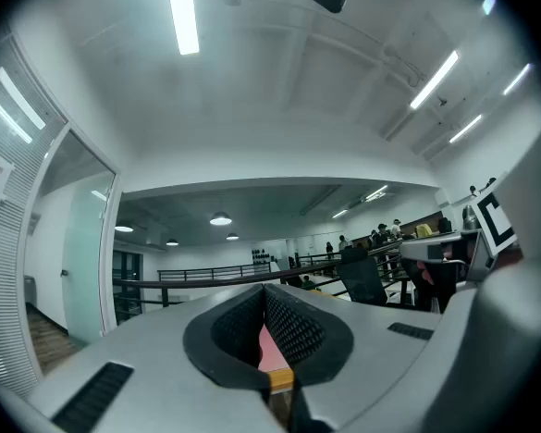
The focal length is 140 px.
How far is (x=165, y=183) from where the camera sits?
1.559 metres

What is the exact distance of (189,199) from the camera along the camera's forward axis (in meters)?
4.086

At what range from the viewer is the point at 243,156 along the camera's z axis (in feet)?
6.215

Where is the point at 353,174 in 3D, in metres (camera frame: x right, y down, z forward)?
(1.433, -0.718, 2.171)

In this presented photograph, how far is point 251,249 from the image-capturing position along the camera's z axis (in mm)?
6659

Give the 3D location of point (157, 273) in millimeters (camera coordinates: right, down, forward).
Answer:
(-5357, 2758, 5229)

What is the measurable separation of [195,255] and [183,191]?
5315 millimetres

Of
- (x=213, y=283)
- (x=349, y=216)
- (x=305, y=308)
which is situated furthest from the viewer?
(x=349, y=216)

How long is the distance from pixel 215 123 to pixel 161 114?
110.2 cm

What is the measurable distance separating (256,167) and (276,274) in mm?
1397

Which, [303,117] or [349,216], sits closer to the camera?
[303,117]

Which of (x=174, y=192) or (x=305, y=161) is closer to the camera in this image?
(x=174, y=192)

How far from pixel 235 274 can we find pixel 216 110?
6435 millimetres

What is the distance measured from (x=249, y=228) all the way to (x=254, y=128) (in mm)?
4508

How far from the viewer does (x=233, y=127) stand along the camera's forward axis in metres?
2.072

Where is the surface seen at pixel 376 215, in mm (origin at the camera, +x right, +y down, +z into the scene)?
(4622, -57, 5313)

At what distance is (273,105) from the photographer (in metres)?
2.305

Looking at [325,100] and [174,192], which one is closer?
[174,192]

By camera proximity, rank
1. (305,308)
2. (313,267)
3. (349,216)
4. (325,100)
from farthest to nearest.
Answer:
(349,216) → (325,100) → (313,267) → (305,308)

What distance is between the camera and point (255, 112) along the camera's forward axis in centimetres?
228.3

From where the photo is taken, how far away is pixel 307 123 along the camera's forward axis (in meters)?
2.404

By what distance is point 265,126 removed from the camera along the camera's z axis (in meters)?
2.191

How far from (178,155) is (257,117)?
60.72 inches
